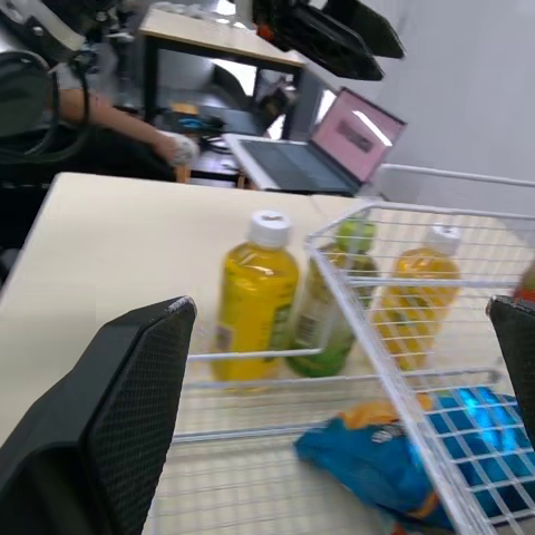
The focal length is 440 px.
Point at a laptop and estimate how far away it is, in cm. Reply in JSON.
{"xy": [321, 145], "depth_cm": 129.7}
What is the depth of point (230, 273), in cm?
35.3
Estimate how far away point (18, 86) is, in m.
0.280
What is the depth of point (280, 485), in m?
0.340
